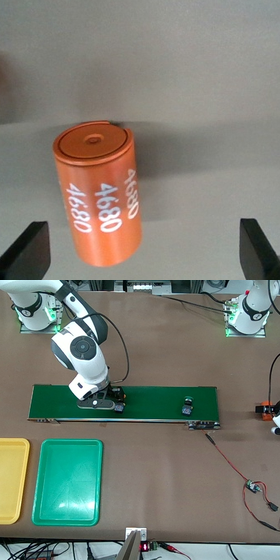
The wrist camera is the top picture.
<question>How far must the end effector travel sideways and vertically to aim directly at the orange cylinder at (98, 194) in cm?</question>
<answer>left: 2.7 cm / up: 1.3 cm</answer>
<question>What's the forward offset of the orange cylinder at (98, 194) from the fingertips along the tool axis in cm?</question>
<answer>1.2 cm</answer>
